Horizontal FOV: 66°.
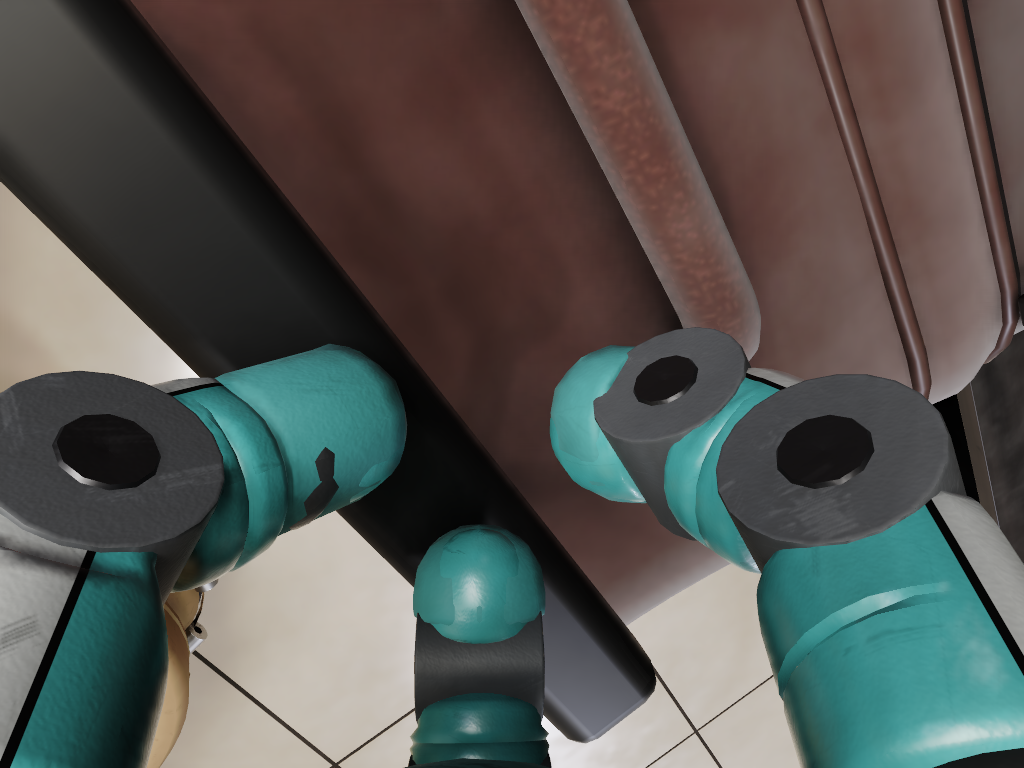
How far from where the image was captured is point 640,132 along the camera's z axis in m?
0.181

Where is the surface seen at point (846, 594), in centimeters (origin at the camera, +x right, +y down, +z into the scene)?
(2.9, 1.8, 6.7)

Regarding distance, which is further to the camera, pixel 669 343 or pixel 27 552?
pixel 669 343

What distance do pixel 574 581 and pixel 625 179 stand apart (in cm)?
9.6

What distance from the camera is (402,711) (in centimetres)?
123.5

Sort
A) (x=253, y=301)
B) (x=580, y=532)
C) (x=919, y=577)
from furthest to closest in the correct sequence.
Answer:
(x=580, y=532), (x=253, y=301), (x=919, y=577)

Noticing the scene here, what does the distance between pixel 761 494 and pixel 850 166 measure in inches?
8.29

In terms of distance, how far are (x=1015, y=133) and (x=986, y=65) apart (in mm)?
30

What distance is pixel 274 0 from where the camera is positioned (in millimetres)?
180

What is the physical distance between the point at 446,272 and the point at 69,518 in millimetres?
160

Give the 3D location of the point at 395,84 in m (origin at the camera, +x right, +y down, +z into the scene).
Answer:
(-0.029, -0.075, 0.196)

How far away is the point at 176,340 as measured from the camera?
0.378 feet

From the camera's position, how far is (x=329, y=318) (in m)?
0.121

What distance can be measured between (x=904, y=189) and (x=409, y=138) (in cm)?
17.1

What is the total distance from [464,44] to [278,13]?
0.045 m

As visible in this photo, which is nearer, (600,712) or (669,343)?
(669,343)

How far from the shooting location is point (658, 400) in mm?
99

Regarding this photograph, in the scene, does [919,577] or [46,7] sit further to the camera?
[46,7]

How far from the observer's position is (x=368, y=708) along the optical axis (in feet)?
3.963

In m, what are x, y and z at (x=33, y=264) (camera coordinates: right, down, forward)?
(-0.489, -0.122, 0.799)

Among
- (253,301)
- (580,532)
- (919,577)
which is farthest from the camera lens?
(580,532)

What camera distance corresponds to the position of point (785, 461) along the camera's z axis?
8.1 centimetres

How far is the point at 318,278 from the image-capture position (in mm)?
119
